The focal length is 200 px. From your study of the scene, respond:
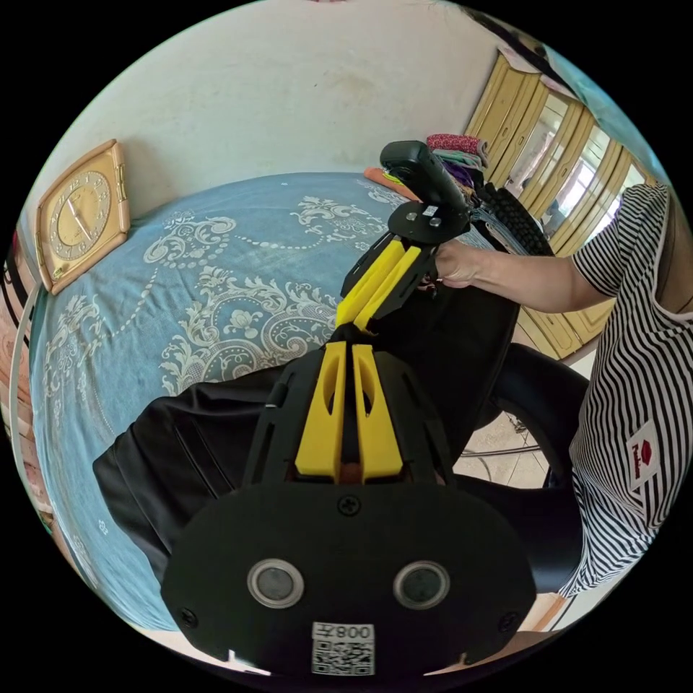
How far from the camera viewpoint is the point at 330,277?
1.247ft

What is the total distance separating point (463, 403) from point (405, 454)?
0.899 feet

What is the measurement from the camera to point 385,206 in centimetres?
64.6

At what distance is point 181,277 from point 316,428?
1.415 feet

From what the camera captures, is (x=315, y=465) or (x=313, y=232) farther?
(x=313, y=232)

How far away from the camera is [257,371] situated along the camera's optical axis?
259 mm

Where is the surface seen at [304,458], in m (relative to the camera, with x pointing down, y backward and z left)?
(0.036, -0.064, 0.016)

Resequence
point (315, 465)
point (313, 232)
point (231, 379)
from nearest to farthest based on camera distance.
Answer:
point (315, 465) → point (231, 379) → point (313, 232)

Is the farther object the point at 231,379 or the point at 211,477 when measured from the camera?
the point at 231,379

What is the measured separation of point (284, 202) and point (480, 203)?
787mm

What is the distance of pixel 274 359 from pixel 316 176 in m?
0.871

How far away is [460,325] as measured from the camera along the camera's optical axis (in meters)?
0.362

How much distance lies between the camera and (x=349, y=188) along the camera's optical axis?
0.669 metres

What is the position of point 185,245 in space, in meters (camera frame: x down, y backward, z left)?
(-0.252, -0.344, 0.385)

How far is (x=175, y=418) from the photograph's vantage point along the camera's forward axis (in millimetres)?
170

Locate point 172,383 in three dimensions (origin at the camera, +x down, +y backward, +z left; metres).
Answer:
(0.042, -0.219, 0.248)

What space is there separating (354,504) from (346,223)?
24.22 inches

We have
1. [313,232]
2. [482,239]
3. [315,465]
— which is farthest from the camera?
[482,239]

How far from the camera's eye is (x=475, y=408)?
283mm

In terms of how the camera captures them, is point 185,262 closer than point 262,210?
Yes

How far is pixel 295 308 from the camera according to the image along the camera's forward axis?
0.327 metres

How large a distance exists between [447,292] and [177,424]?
0.498 meters

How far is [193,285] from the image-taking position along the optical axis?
0.301 m
